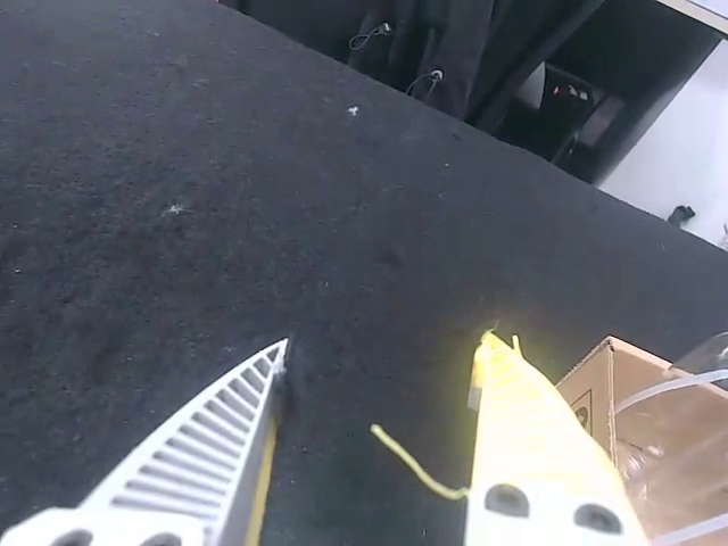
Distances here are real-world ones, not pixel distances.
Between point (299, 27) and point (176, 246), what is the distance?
42.0cm

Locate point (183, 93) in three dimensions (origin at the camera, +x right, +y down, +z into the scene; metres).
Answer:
(-0.110, -0.114, 0.345)

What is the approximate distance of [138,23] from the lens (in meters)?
0.387

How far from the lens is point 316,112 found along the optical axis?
37.8 cm

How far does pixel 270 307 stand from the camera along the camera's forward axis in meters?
0.250

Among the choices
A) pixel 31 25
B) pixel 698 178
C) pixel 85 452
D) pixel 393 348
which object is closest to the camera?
pixel 85 452

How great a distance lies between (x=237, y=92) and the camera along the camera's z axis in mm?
365

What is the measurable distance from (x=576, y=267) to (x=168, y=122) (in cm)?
27.9

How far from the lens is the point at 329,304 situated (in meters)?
0.262

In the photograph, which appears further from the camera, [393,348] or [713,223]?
[713,223]

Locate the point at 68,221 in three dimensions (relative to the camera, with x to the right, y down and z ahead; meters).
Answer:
(-0.136, -0.022, 0.251)

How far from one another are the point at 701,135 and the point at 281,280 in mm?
1784

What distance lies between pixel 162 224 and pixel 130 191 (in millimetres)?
28

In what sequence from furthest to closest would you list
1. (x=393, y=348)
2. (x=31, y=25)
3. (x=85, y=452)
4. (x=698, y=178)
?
(x=698, y=178) → (x=31, y=25) → (x=393, y=348) → (x=85, y=452)

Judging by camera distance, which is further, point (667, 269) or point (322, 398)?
point (667, 269)

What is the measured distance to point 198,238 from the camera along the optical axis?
0.870ft

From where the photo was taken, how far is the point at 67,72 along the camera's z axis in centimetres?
32.5

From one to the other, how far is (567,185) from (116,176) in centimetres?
33.0

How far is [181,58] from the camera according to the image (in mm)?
373

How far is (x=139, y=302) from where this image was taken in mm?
232

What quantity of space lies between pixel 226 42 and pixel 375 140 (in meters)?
0.147

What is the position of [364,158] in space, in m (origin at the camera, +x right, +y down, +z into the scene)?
(0.011, -0.074, 0.357)

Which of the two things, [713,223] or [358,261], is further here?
[713,223]
